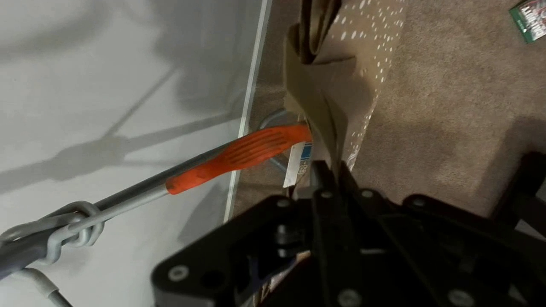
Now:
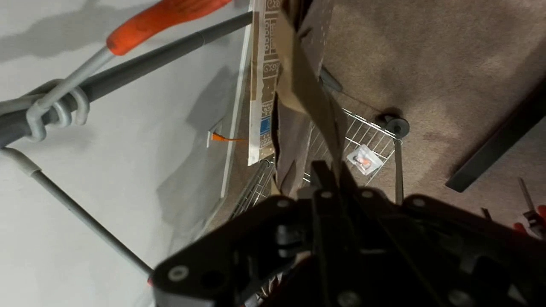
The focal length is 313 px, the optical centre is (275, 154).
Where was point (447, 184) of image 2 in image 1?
hidden
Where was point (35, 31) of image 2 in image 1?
[59, 158]
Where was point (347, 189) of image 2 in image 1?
on the gripper
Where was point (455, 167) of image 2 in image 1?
hidden
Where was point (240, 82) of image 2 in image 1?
[230, 198]
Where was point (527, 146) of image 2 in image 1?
hidden
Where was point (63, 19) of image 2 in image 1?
[85, 147]
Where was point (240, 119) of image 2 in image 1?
hidden
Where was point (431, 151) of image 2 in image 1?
hidden
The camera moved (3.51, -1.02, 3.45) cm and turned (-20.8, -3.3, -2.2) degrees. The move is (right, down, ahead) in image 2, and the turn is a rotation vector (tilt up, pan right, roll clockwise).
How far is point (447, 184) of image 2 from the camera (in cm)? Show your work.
Match in image 1: hidden, so can't triangulate
Depth by eye: about 134.4 cm
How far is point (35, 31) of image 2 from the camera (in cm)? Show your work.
Match in image 1: (59, 158)
Lens distortion: small
Corrected for the turn = (59, 158) rotated by (20.8, 3.3, 2.2) degrees = (74, 33)
Parallax in x = 74 - 35 = 39 px
Pixels from centre = 74 - 275 = -201 px
Depth = (focal length * move right - pixels from centre * move ahead) / parallax = (313 * 3.51 - (-201) * 3.45) / 39 = (1098.63 - (-693.45)) / 39 = 1792.08 / 39 = 46.0 cm
